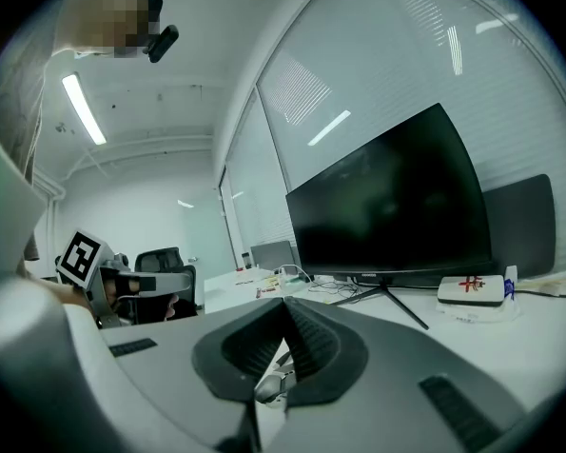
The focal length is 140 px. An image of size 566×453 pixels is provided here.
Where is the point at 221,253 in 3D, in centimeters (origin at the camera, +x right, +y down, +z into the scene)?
(-123.3, 54.0, 270.7)

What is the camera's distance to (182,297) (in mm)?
881

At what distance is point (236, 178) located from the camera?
1757mm

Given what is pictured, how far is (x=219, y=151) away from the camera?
2293 mm

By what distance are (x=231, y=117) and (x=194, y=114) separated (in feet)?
4.628

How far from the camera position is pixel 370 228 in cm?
35.6

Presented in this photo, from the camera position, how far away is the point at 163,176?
239.1 cm

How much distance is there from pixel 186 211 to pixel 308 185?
9.319ft

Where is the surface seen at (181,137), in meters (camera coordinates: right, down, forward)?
(-2.142, -1.887, 2.380)

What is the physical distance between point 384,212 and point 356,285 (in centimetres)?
34.4

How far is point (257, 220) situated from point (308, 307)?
1.325 m

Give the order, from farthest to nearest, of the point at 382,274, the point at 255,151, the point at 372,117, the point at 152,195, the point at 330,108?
1. the point at 152,195
2. the point at 255,151
3. the point at 330,108
4. the point at 372,117
5. the point at 382,274

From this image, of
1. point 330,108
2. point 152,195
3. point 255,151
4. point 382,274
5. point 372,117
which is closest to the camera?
point 382,274

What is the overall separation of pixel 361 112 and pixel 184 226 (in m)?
3.058

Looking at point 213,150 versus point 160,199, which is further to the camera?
point 213,150

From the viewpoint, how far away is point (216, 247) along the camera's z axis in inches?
105.67

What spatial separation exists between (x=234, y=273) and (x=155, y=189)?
2506 mm

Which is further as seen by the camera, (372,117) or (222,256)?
(222,256)

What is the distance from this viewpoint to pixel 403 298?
0.328m

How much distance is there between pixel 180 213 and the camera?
2475 mm

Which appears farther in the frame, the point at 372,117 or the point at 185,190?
the point at 185,190

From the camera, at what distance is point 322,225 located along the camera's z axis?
0.498 metres

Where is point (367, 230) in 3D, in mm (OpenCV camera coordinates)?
(233, 11, 363)
